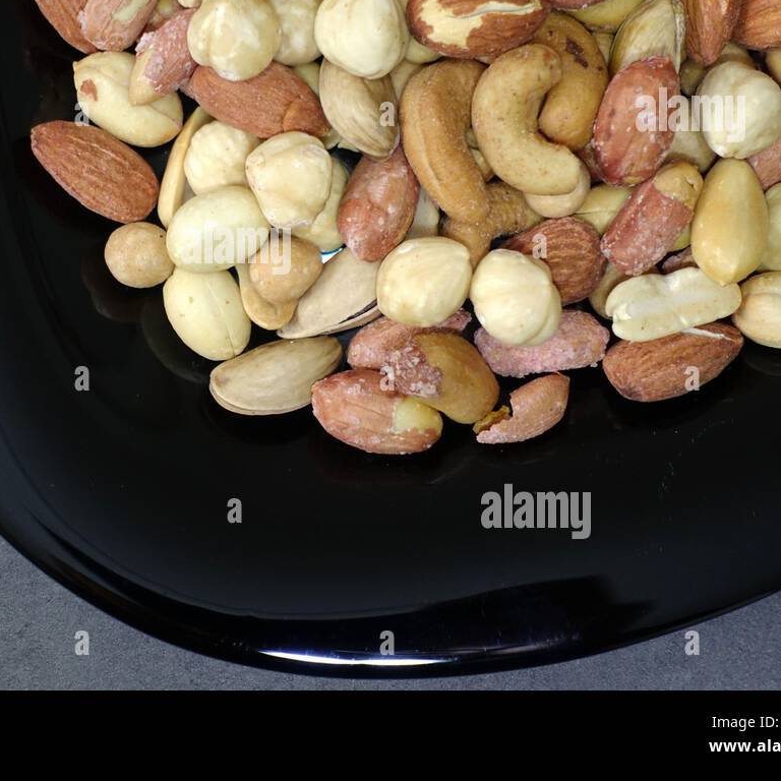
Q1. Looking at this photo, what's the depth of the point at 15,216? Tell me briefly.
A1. Looking through the camera, the point at 15,216 is about 305 millimetres away.

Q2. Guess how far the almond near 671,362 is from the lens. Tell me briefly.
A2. Along the camera's viewing axis, the almond near 671,362 is 296 millimetres out.

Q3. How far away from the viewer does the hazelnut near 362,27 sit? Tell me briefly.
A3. The range from the camera to the hazelnut near 362,27 is 286 millimetres.

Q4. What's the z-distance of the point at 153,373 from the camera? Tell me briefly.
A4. The point at 153,373 is at a depth of 304 millimetres.

